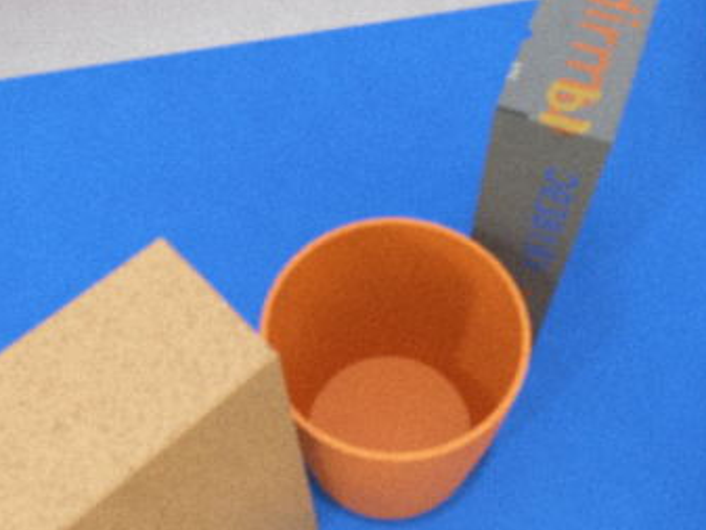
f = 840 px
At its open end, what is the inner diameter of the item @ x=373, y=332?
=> approximately 7 centimetres
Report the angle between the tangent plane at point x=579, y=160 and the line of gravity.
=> approximately 0°
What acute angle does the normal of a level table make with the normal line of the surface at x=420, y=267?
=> approximately 87°
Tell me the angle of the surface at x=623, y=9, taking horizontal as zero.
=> approximately 0°
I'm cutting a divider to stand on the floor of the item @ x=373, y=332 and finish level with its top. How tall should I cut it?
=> approximately 8 centimetres
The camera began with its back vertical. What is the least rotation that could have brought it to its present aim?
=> approximately 59°
